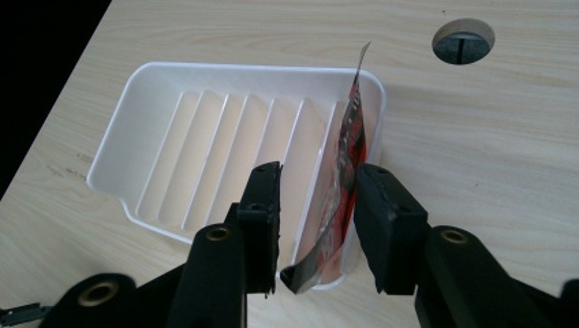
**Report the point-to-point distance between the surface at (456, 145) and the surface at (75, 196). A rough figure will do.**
45 centimeters

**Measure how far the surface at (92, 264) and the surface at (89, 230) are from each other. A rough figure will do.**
Looks like 4 centimeters.

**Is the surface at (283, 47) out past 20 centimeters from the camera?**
Yes

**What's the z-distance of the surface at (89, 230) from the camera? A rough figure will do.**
It's 37 centimeters away.

